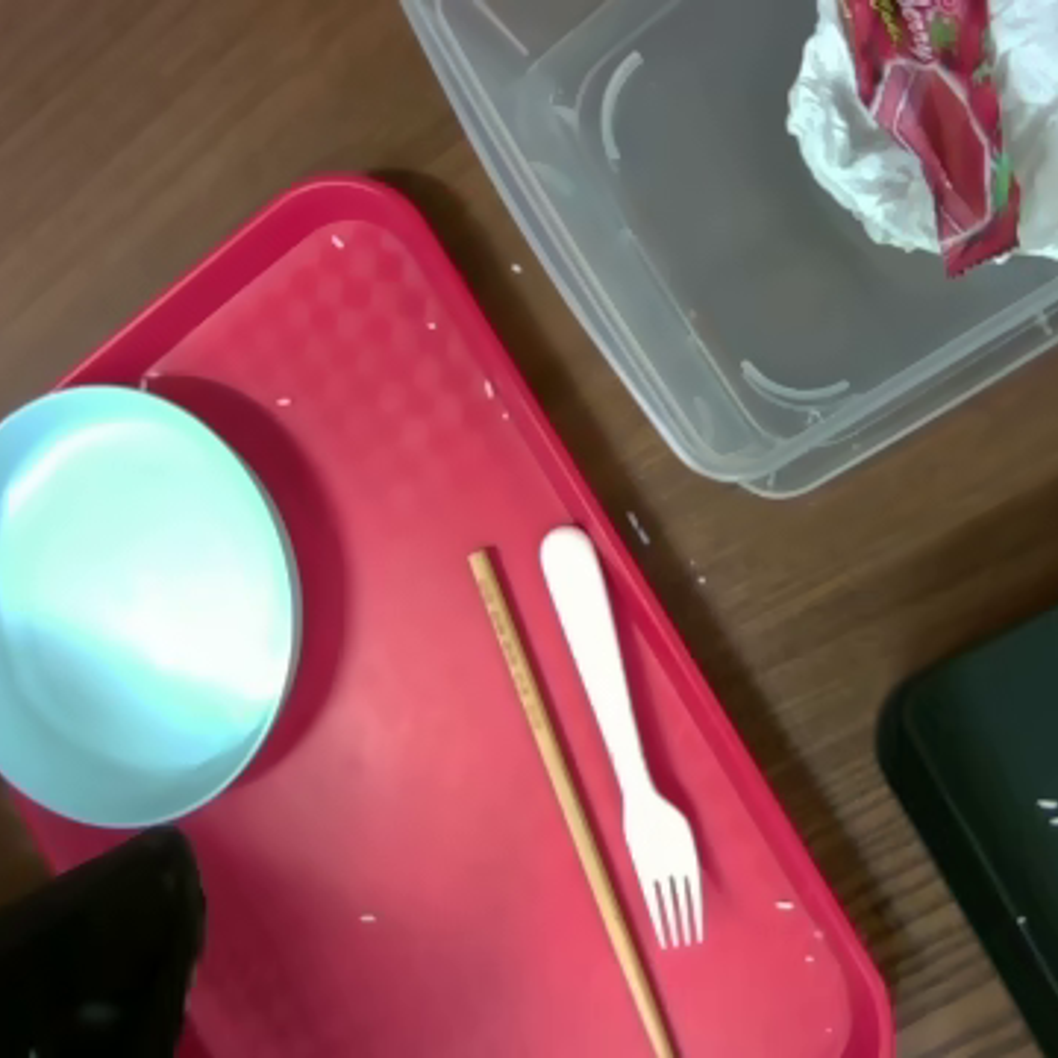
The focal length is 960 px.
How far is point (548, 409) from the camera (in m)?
0.371
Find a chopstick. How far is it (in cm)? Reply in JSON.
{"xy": [480, 556], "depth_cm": 37.2}
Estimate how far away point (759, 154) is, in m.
0.346
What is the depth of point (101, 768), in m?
0.418
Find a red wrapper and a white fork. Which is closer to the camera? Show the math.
Red wrapper: at (938, 92), depth ≈ 29.1 cm
White fork: at (656, 833), depth ≈ 35.6 cm
Comparison: 29.1 < 35.6
Closer: red wrapper
